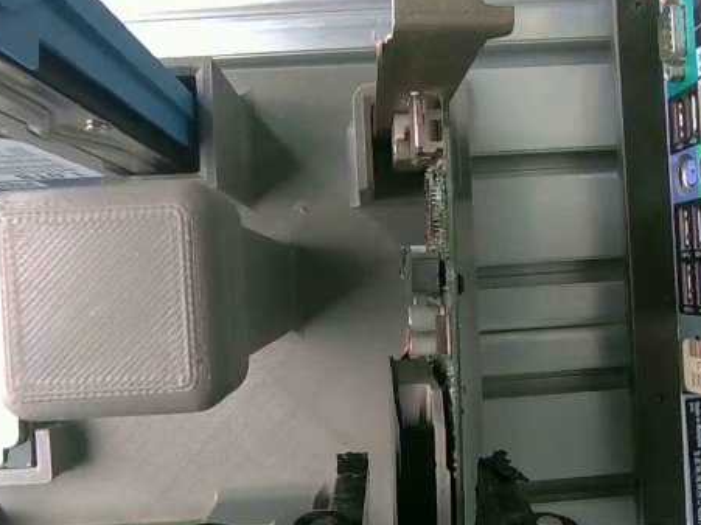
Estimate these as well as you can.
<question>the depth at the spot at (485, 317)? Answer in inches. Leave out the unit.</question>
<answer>8.6</answer>
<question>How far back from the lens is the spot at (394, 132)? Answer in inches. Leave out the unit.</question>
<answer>6.2</answer>
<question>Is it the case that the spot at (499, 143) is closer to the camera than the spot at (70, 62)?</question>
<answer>No.</answer>
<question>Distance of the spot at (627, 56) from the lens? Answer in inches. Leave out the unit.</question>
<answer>7.9</answer>
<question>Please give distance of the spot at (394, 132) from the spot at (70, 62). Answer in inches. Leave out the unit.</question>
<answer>2.9</answer>
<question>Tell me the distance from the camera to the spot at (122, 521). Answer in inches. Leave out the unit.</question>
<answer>8.5</answer>
